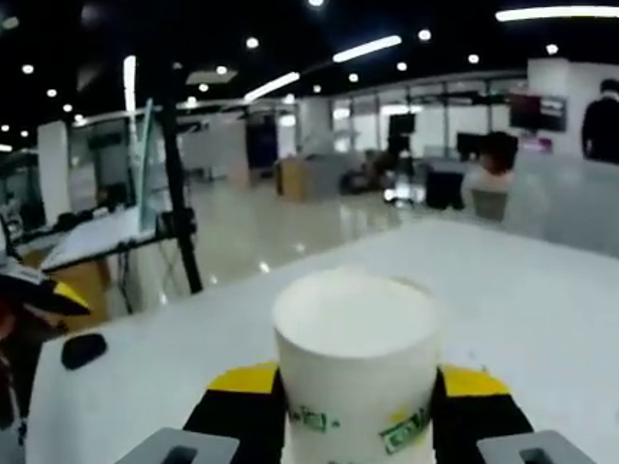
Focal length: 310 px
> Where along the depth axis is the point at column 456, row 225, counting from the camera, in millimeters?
About 931 millimeters
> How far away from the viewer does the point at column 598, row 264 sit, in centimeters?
About 50.7 centimeters
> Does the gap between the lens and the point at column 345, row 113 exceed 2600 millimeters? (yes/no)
Yes
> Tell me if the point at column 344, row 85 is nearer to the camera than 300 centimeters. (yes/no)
No
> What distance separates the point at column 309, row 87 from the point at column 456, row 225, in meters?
About 5.530 meters
